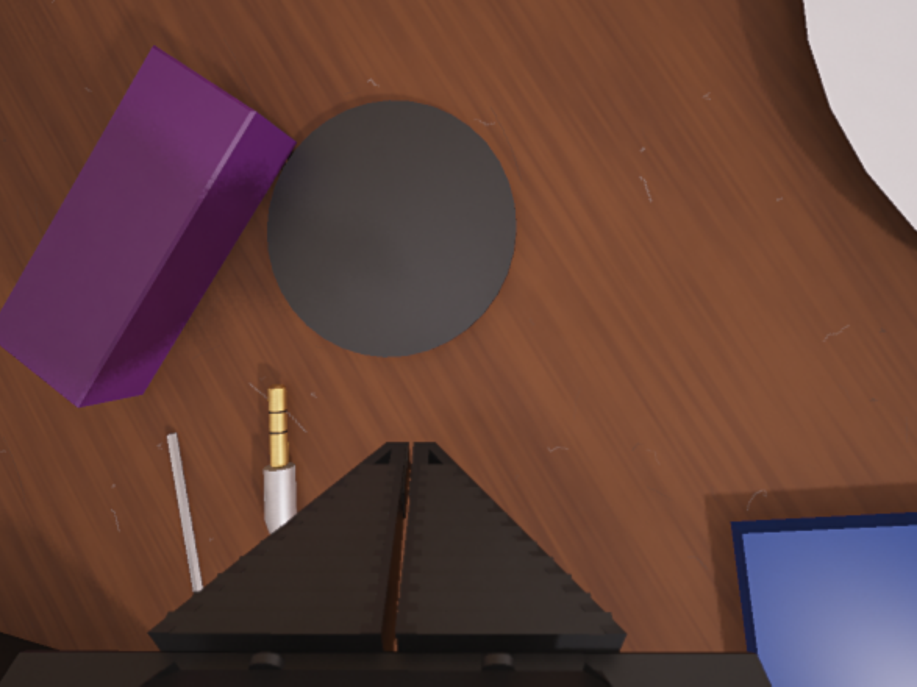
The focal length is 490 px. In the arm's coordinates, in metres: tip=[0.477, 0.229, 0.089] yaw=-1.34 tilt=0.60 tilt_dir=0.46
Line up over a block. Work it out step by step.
Block: at (141, 234)
Going straight down, the gripper lands at: (446, 412)
Offset right in the picture ≈ -0.098 m
Offset up in the picture ≈ 0.061 m
Picture right, in the arm's axes = (cos(yaw), sin(yaw)) = (cos(-1.34), sin(-1.34)) = (0.229, -0.973)
Picture up, in the arm's axes = (-sin(yaw), cos(yaw)) = (0.973, 0.229)
Move = offset right · picture right + offset up · picture up = -0.098 · (0.229, -0.973) + 0.061 · (0.973, 0.229) = (0.037, 0.109) m
New position = tip + move = (0.477, 0.229) + (0.037, 0.109) = (0.514, 0.338) m
Length of the move = √(0.037² + 0.109²) = 0.115 m
Lined up before the move (within 0.02 m)? 0.115 ≥ 0.02, so no
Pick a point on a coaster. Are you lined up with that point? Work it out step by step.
Coaster: at (391, 228)
Going straight down, the gripper lands at: (446, 412)
Offset right in the picture ≈ -0.020 m
Offset up in the picture ≈ 0.066 m
Picture right, in the arm's axes = (cos(yaw), sin(yaw)) = (cos(-1.34), sin(-1.34)) = (0.229, -0.973)
Picture up, in the arm's axes = (-sin(yaw), cos(yaw)) = (0.973, 0.229)
Move = offset right · picture right + offset up · picture up = -0.020 · (0.229, -0.973) + 0.066 · (0.973, 0.229) = (0.060, 0.035) m
New position = tip + move = (0.477, 0.229) + (0.060, 0.035) = (0.537, 0.264) m
Length of the move = √(0.060² + 0.035²) = 0.069 m
Lined up (within 0.02 m)? 0.069 ≥ 0.02, so no
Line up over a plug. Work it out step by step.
Plug: at (280, 467)
Going straight down, the gripper lands at: (446, 412)
Offset right in the picture ≈ -0.060 m
Offset up in the picture ≈ -0.021 m
Picture right, in the arm's axes = (cos(yaw), sin(yaw)) = (cos(-1.34), sin(-1.34)) = (0.229, -0.973)
Picture up, in the arm's axes = (-sin(yaw), cos(yaw)) = (0.973, 0.229)
Move = offset right · picture right + offset up · picture up = -0.060 · (0.229, -0.973) + (-0.021) · (0.973, 0.229) = (-0.034, 0.054) m
New position = tip + move = (0.477, 0.229) + (-0.034, 0.054) = (0.443, 0.283) m
Length of the move = √((-0.034)² + 0.054²) = 0.064 m
Lined up before the move (within 0.02 m)? 0.064 ≥ 0.02, so no
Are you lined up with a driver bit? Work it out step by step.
Driver bit: at (185, 512)
Going straight down, the gripper lands at: (446, 412)
Offset right in the picture ≈ -0.101 m
Offset up in the picture ≈ -0.042 m
Picture right, in the arm's axes = (cos(yaw), sin(yaw)) = (cos(-1.34), sin(-1.34)) = (0.229, -0.973)
Picture up, in the arm's axes = (-sin(yaw), cos(yaw)) = (0.973, 0.229)
Move = offset right · picture right + offset up · picture up = -0.101 · (0.229, -0.973) + (-0.042) · (0.973, 0.229) = (-0.064, 0.089) m
New position = tip + move = (0.477, 0.229) + (-0.064, 0.089) = (0.413, 0.318) m
Length of the move = √((-0.064)² + 0.089²) = 0.110 m
Lined up (within 0.02 m)? 0.110 ≥ 0.02, so no
